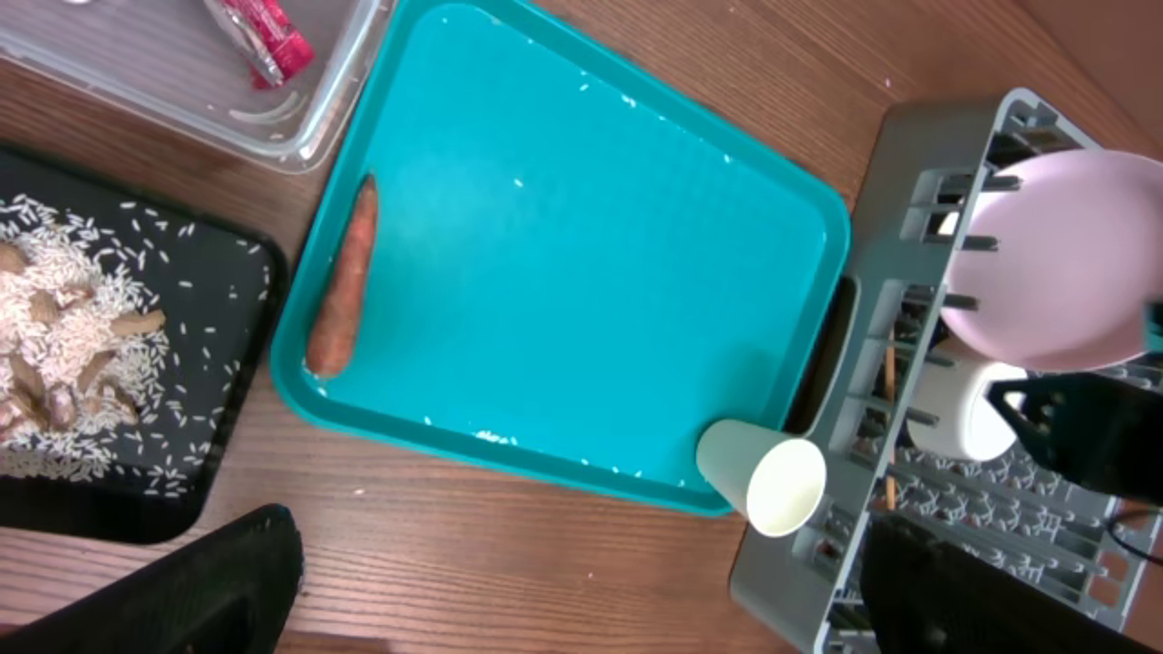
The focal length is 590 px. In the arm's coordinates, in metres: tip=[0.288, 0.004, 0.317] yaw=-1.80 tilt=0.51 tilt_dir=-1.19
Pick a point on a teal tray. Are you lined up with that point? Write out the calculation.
Teal tray: pixel (611, 247)
Spot straight below the gripper: (376, 301)
Gap right in the picture ≈ 0.170 m
Gap up in the picture ≈ 0.032 m
Picture right, in the arm's axes = (cos(yaw), sin(yaw)) = (cos(-1.80), sin(-1.80)) = (-0.227, -0.974)
Picture up, in the arm's axes = (-sin(yaw), cos(yaw)) = (0.974, -0.227)
Move = gap right * picture right + gap up * picture up = 0.170 * (-0.227, -0.974) + 0.032 * (0.974, -0.227) = (-0.007, -0.173) m
New position = tip + move = (0.288, 0.004) + (-0.007, -0.173) = (0.281, -0.169) m
Distance to move = sqrt((-0.007)^2 + (-0.173)^2) = 0.173 m
Lined up (within 0.02 m)? 0.173 >= 0.02, so no
